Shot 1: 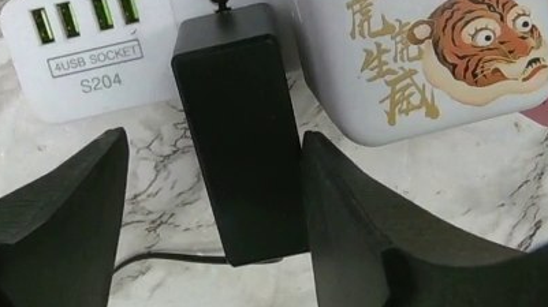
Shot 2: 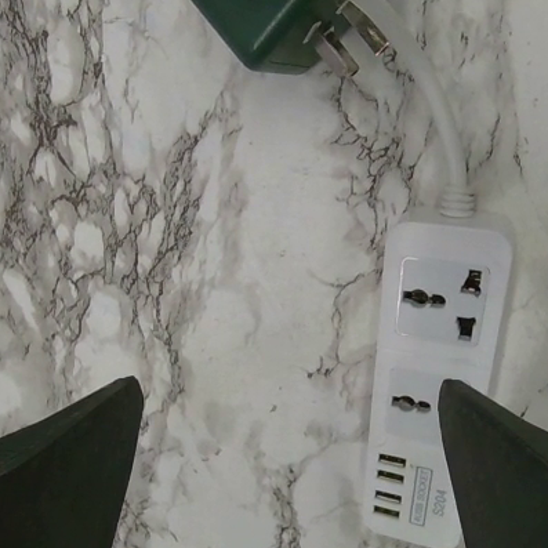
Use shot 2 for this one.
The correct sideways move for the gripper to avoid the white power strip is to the left.
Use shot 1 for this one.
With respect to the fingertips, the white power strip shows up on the left side of the frame.
